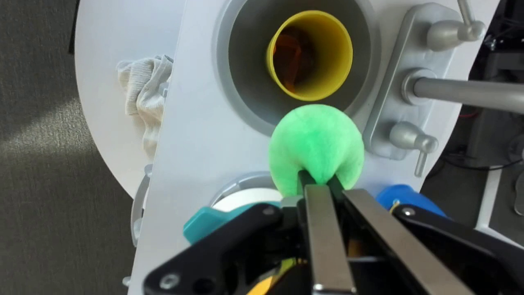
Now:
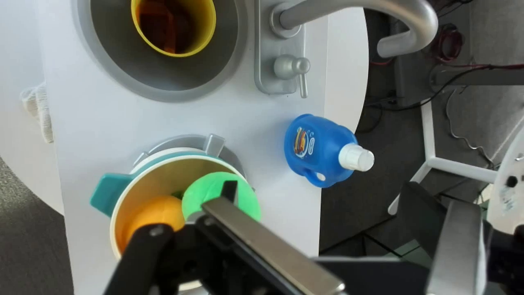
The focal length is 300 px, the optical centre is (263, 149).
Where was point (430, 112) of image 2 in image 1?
[497, 180]
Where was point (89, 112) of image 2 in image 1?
[196, 129]
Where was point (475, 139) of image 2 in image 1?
out of view
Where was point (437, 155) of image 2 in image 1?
[490, 225]
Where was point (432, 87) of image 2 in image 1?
[509, 155]
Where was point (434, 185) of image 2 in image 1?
hidden
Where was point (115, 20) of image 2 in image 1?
[250, 47]
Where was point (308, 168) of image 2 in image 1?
hidden
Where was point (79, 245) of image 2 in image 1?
[146, 249]
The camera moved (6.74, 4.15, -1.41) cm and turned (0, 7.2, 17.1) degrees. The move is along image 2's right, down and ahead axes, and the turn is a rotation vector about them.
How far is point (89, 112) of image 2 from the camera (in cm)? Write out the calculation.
In image 1: (196, 129)
Lens distortion: small
With the camera's turn undone = (196, 129) rotated by (0, -7.2, -17.1) degrees = (153, 155)
Disparity in x = 153 − 89 = 64 px
Pixels from centre = 153 − 263 = -110 px
Depth = (focal length × move right − pixels from centre × move ahead) / disparity = (300 × 6.74 − (-110) × (-1.41)) / 64 = (2022 − 155.1) / 64 = 1866.9 / 64 = 29.2 cm
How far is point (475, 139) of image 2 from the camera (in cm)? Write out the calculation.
In image 1: out of view, so can't triangulate
Estimated depth ≈ 237.0 cm
